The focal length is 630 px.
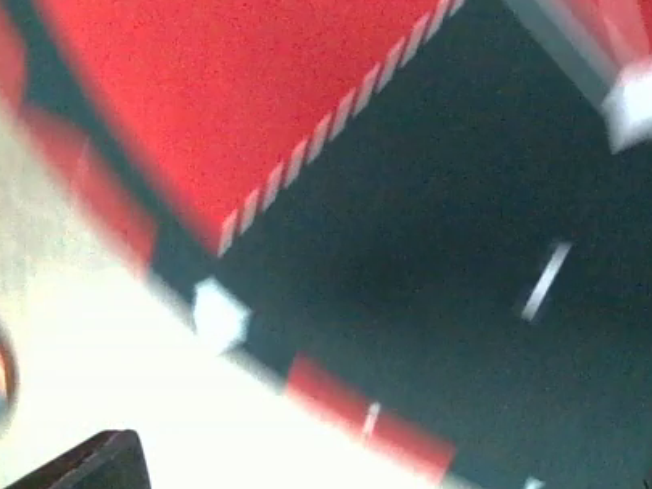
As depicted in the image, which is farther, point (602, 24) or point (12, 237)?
point (12, 237)

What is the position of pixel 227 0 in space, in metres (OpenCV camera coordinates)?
(-0.021, -0.054, 0.140)

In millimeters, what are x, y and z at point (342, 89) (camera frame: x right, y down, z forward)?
(4, -34, 139)

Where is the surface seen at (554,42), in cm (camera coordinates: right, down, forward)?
(4.9, -4.4, 13.1)

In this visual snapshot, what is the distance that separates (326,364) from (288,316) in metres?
0.014

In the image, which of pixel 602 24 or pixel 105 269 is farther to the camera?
pixel 105 269

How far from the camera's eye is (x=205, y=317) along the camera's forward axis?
15.1 centimetres

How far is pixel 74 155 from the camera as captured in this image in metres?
0.149

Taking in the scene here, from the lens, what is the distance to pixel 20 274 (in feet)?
0.518

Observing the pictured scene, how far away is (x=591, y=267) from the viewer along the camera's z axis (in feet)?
0.448

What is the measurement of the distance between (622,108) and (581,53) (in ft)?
0.049

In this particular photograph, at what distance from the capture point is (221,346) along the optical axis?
0.497 ft

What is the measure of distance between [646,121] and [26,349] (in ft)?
0.509

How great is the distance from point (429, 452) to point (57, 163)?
0.361 feet

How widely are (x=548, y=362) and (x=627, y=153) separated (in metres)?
0.050

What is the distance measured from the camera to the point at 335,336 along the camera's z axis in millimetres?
147

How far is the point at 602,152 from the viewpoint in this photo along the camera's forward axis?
0.133m

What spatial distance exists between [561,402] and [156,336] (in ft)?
0.319

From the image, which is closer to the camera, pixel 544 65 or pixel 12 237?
pixel 544 65

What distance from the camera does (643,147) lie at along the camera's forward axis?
0.131 metres

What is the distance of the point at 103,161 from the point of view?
14.9cm
